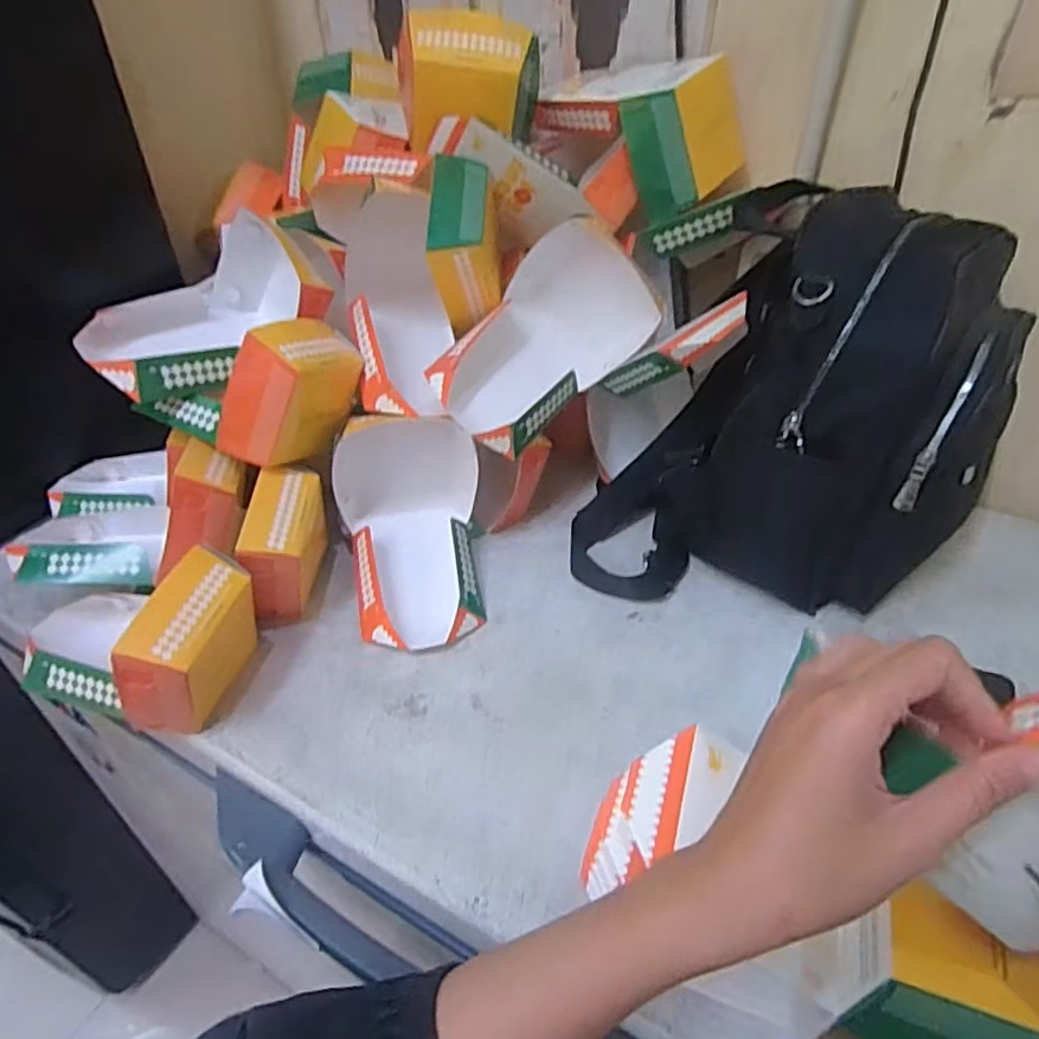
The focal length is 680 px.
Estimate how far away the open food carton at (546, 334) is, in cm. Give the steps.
Opposite edges: (451, 418), (630, 258)
Physical span ~ 20.9 cm
Apparent span = sqrt((630 - 451)**2 + (418 - 258)**2) = 240 px
Depth = focal length * physical span / apparent span = 680 * 20.9 / 240 = 59.2 cm
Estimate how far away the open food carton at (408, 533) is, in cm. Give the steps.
Opposite edges: (399, 417), (412, 653)
Physical span ~ 20.4 cm
Apparent span = sqrt((412 - 399)**2 + (653 - 417)**2) = 236 px
Depth = focal length * physical span / apparent span = 680 * 20.4 / 236 = 58.8 cm
